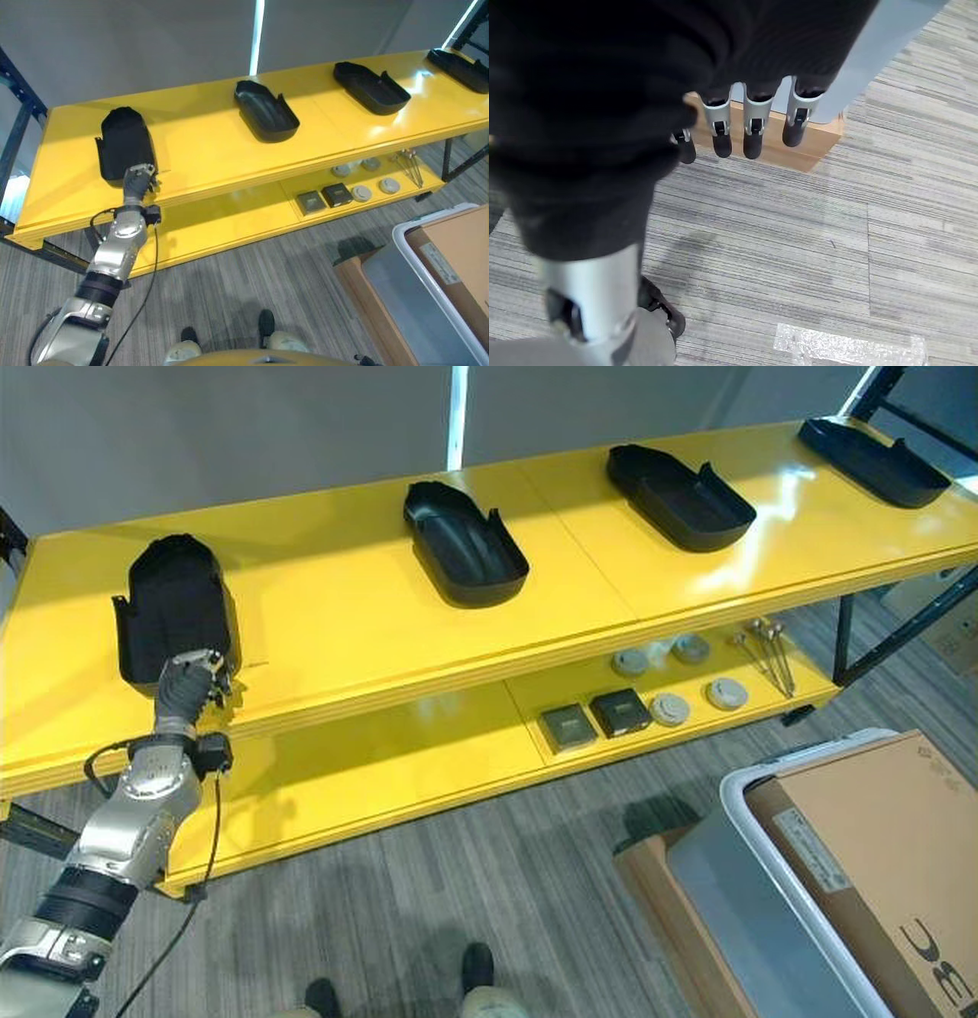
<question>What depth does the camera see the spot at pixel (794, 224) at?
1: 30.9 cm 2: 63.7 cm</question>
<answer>2: 63.7 cm</answer>
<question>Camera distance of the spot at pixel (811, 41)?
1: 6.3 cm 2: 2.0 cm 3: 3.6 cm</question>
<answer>1: 6.3 cm</answer>
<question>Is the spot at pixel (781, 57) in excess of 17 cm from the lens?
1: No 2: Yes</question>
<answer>1: No</answer>
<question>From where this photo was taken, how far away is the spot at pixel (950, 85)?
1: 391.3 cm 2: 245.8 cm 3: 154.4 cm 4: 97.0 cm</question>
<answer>4: 97.0 cm</answer>
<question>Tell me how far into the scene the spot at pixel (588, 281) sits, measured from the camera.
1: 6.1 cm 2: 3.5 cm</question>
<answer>1: 6.1 cm</answer>
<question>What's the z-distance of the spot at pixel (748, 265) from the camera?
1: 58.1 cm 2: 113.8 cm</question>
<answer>1: 58.1 cm</answer>
